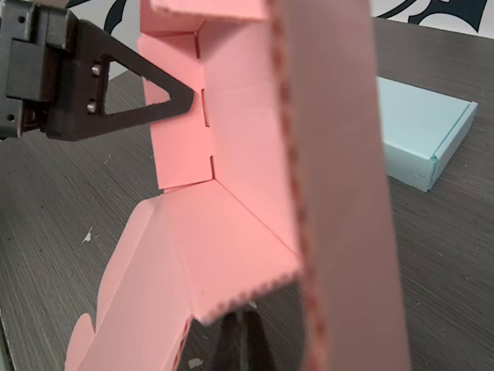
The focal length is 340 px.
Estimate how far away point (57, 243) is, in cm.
38.7
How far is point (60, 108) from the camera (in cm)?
19.4
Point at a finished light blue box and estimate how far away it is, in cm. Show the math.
Position in the image: (428, 119)
Opposite edges: (404, 182), (427, 90)
Apparent size = √((427 - 404)² + (182 - 90)²) = 95 px
Real size ≈ 11.0 cm
Distance from the camera = focal length · real size / apparent size = 340 · 11.0 / 95 = 39.4 cm
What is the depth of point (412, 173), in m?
0.341
